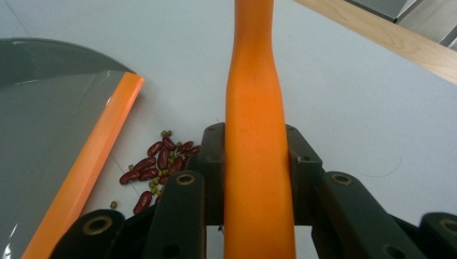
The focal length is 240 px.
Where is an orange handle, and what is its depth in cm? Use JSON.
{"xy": [259, 213], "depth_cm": 7.3}
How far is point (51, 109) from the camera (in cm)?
20.8
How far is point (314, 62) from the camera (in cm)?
25.4
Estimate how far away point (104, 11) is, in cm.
29.4
